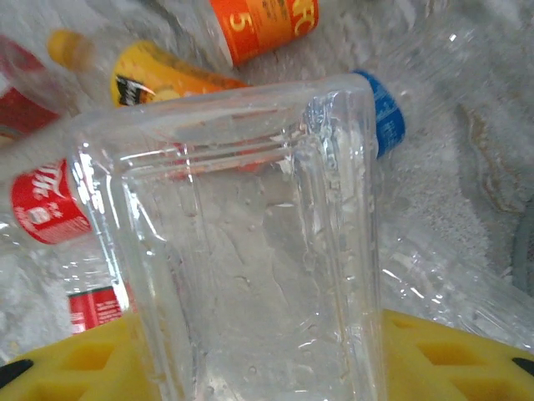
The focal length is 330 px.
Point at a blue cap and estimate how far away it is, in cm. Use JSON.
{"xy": [390, 119], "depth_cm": 21.1}
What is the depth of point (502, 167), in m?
0.257
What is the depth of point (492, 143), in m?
0.260
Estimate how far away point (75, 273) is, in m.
0.284
